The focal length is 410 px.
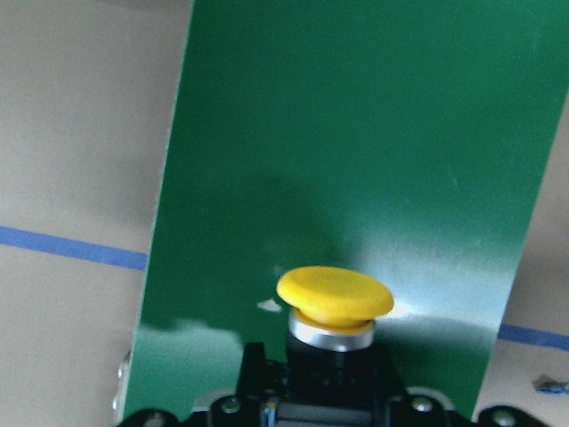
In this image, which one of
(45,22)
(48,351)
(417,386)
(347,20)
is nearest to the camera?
(347,20)

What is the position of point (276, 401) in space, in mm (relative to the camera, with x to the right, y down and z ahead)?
(-2, 59, 129)

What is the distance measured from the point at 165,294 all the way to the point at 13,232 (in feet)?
0.40

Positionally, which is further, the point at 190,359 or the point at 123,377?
the point at 123,377

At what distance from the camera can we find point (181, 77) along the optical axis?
0.15 m

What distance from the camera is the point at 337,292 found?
0.14m

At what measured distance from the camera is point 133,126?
0.736 feet

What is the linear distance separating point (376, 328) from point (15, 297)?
7.83 inches

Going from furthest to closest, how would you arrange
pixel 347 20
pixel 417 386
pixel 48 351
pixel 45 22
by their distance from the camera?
pixel 48 351 > pixel 45 22 > pixel 417 386 > pixel 347 20

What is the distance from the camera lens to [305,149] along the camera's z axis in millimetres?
161

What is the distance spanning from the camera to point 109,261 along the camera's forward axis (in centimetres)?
23.4

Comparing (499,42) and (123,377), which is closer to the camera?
(499,42)

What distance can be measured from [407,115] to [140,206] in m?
0.15

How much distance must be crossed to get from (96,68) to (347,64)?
0.457ft

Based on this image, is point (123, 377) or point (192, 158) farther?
point (123, 377)

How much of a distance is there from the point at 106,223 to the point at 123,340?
0.07 meters

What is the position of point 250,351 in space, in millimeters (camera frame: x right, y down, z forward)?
(-12, 50, 149)

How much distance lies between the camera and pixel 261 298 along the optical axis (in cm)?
16.9

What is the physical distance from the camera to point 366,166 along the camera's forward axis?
0.536 ft

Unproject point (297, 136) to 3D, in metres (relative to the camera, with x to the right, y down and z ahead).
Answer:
(0.005, -0.030, 0.160)

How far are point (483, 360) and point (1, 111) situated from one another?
26.7cm

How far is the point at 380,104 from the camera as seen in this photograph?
6.30 inches

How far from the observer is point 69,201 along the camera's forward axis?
228 mm
